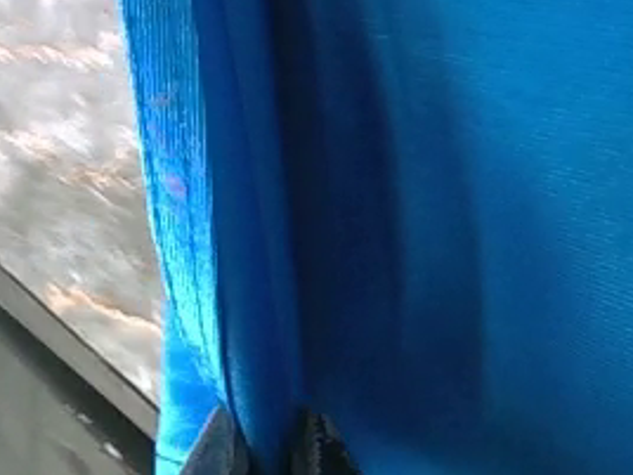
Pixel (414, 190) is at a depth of 0.143 m.
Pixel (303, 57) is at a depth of 0.160 m.
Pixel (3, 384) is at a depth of 0.293 m.
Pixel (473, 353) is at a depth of 0.136 m.
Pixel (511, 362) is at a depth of 0.131 m.
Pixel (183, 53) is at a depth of 0.146 m.
